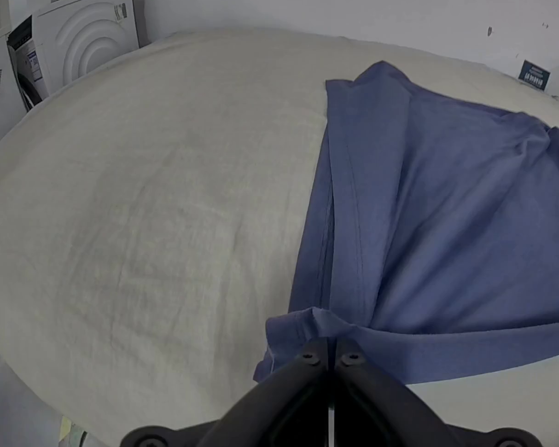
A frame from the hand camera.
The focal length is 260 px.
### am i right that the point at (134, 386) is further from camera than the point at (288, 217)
no

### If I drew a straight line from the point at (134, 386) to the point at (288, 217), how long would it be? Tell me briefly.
~17.1 cm

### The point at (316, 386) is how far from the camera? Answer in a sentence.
It's 7.6 cm away.

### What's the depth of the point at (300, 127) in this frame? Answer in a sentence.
The depth is 30.4 cm.

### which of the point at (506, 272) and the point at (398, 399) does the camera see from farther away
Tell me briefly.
The point at (506, 272).

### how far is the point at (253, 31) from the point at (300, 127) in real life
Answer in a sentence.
The distance is about 84.1 cm.

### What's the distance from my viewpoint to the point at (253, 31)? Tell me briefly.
About 84.4 cm from the camera.

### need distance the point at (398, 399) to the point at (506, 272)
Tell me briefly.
Somewhere around 19.0 cm.

